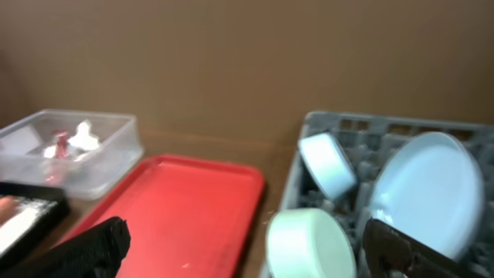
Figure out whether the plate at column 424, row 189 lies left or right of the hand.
Right!
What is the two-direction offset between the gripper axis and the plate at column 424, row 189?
Go 9.3in to the right and 4.9in down.
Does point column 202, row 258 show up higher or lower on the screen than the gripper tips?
Point column 202, row 258 is lower in the camera image.
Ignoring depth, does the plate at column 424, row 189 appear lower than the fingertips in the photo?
No.
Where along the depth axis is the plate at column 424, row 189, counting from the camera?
Maybe 12.8in.
